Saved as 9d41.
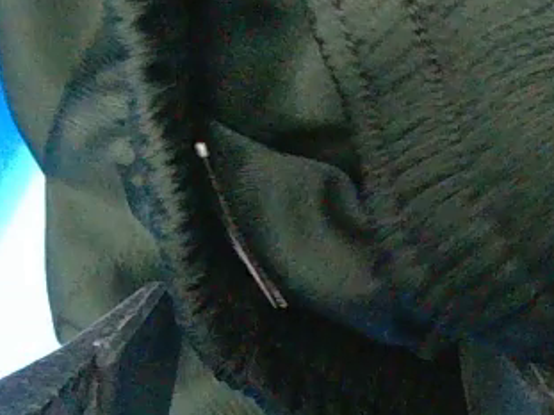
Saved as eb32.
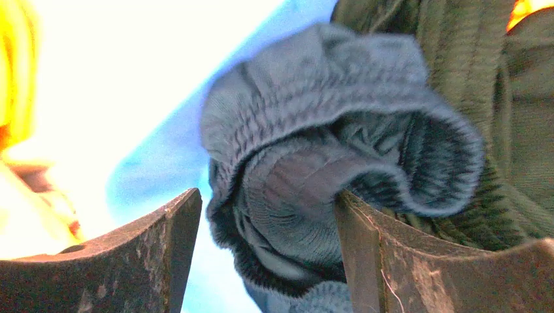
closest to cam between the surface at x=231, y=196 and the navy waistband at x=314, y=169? the navy waistband at x=314, y=169
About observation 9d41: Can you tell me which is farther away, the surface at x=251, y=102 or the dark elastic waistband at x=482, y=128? the surface at x=251, y=102
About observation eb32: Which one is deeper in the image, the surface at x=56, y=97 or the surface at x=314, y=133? the surface at x=56, y=97
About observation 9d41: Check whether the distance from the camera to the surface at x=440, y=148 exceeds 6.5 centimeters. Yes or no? yes
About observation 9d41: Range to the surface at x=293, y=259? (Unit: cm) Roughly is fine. 13 centimeters
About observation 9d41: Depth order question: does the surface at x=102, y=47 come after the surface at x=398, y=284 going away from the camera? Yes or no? yes
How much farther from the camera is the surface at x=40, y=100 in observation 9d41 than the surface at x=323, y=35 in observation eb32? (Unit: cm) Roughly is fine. 3 centimeters
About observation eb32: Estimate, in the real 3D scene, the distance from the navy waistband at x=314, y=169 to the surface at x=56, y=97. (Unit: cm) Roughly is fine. 33 centimeters
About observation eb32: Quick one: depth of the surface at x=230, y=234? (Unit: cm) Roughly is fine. 17 centimeters
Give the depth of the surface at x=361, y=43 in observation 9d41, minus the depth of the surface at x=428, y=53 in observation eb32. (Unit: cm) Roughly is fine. -5 centimeters
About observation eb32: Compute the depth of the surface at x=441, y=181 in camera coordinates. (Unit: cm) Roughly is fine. 16 centimeters
